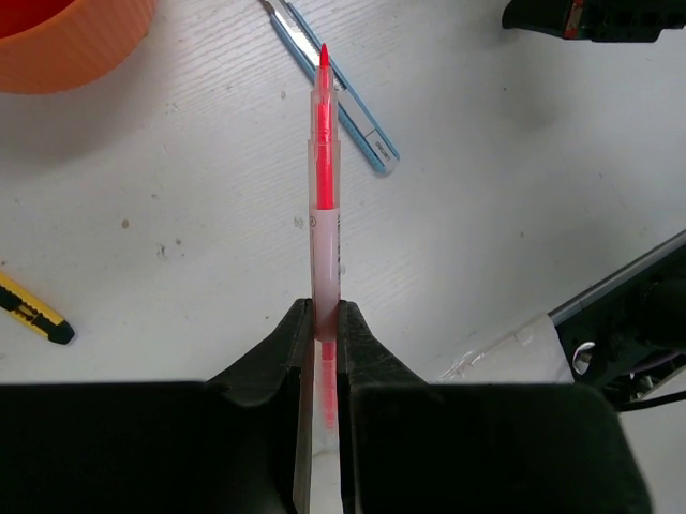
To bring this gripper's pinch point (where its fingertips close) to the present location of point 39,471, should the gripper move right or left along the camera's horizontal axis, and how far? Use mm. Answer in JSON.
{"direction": "left", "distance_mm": 16}

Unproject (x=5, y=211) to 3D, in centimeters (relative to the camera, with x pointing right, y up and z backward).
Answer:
(-19.8, 3.0, -24.1)

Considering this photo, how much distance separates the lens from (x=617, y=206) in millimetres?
355

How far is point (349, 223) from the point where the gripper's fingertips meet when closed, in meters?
0.153

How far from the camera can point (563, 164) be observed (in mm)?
336

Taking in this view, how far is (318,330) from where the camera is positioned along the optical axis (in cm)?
13.7

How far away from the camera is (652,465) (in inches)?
15.82

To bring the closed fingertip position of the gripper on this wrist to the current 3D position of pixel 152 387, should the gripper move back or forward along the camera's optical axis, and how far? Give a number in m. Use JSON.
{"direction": "back", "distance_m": 0.115}

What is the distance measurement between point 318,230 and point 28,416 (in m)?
0.106

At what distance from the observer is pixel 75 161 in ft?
0.811

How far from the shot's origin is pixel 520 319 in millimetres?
345

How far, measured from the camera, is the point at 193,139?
0.263 metres

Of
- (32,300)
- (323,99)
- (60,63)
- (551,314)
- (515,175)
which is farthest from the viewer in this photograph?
(551,314)

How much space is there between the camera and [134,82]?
25.0 cm

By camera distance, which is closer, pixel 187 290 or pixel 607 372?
pixel 187 290

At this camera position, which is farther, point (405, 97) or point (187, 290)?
point (405, 97)

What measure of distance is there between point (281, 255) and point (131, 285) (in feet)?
0.317

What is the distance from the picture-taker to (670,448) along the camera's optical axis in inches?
15.97

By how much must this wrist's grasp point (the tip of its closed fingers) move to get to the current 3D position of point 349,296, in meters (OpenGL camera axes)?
(0.009, -0.008, -0.154)

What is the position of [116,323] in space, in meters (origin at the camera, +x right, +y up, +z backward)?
(-0.146, -0.039, -0.265)

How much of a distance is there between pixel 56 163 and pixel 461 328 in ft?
0.975

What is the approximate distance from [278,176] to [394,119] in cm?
9.2

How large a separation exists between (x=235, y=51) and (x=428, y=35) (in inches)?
5.27

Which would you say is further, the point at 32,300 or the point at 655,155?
the point at 655,155

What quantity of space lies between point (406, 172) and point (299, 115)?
8.5 cm

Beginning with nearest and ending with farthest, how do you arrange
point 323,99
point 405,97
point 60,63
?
1. point 323,99
2. point 60,63
3. point 405,97

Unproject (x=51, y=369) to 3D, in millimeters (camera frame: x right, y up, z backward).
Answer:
(-183, -67, -258)
